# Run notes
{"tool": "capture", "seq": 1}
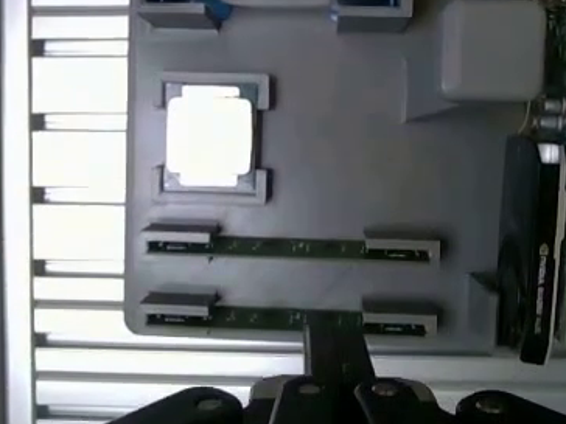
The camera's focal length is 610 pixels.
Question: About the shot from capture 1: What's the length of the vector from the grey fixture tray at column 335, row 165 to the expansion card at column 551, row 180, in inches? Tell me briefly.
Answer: Estimated: 4.3 inches.

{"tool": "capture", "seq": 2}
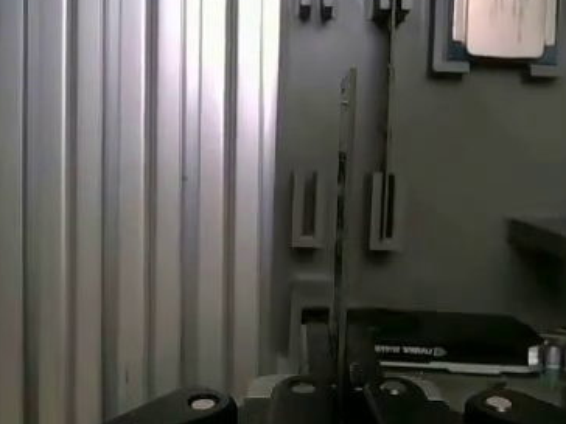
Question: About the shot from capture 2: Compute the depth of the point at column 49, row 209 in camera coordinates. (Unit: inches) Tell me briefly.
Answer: It's 12.2 inches away.

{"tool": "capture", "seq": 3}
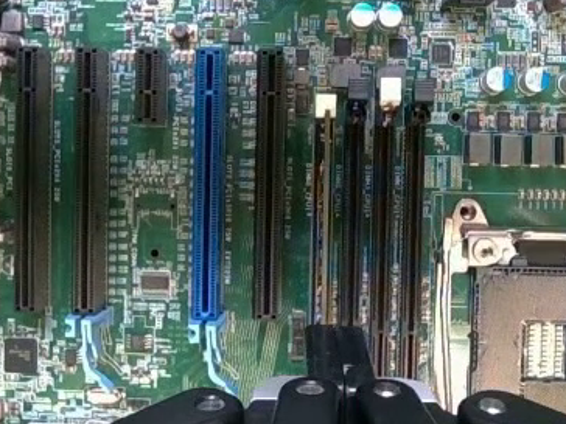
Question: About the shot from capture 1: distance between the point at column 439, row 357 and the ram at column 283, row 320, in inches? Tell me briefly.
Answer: Estimated: 3.4 inches.

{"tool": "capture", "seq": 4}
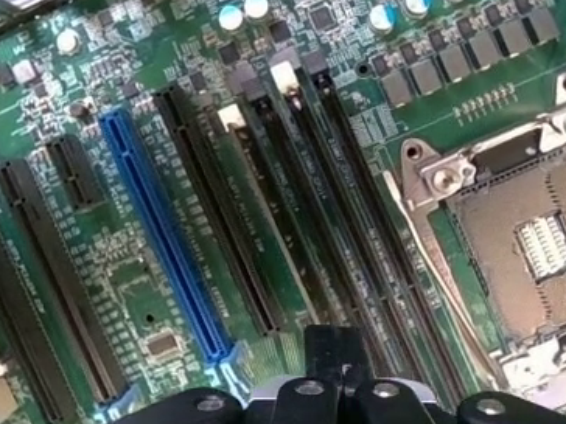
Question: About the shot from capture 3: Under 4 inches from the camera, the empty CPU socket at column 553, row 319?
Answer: No.

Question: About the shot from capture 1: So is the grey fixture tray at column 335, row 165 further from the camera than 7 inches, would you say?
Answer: Yes.

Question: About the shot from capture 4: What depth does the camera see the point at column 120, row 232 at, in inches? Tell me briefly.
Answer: It's 8.5 inches away.

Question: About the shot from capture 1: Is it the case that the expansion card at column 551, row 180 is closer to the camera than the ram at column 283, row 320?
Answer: Yes.

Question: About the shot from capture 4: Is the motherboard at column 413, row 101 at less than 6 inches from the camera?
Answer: No.

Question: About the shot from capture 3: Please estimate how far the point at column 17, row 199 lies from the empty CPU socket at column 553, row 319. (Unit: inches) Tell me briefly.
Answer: Roughly 7.3 inches.

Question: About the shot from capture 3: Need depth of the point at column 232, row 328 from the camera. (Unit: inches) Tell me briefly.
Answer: 8.5 inches, roughly.

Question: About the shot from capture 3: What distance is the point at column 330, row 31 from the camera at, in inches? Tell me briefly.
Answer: Roughly 8.1 inches from the viewpoint.

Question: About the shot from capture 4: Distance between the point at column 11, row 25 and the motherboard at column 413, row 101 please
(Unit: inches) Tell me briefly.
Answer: Roughly 5.6 inches.

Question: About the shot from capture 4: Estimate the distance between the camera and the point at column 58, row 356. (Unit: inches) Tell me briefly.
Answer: About 8.7 inches.

